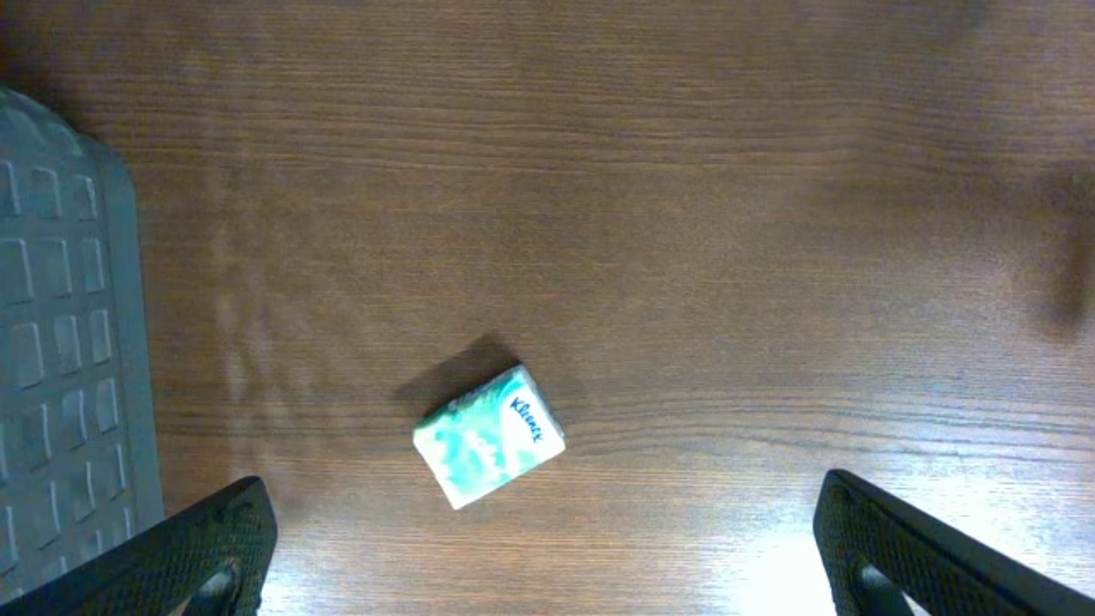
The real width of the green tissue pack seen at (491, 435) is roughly 7.3 cm.
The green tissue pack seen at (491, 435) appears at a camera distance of 31.1 cm.
